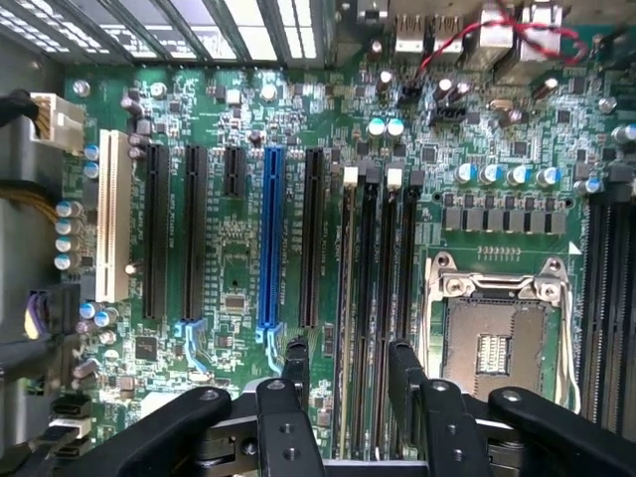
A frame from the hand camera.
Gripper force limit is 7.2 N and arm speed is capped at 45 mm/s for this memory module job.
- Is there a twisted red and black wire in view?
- Yes, there is.
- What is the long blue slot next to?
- The blue slot is next to a long black slot on its right.
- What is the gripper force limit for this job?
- The gripper force limit is 7.2 N.
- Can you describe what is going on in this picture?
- A green computer motherboard sits inside a metal case, seen from above, with rows of expansion and memory slots and a processor socket. Two black gripper fingers reach in from the bottom edge. Light shines through slatted openings in the case at the top left.
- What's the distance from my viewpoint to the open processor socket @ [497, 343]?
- about 199 millimeters
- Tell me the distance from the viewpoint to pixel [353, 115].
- about 200 millimeters
